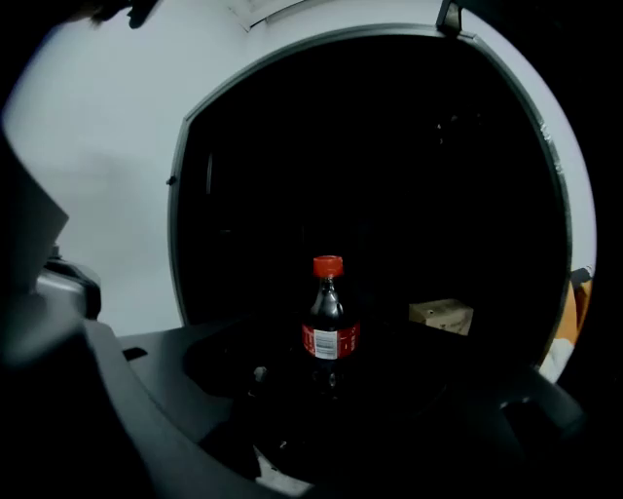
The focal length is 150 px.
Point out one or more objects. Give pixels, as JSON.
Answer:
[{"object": "small box", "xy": [441, 317]}]

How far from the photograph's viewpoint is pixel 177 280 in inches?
5.09

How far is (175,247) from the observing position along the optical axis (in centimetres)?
13.0
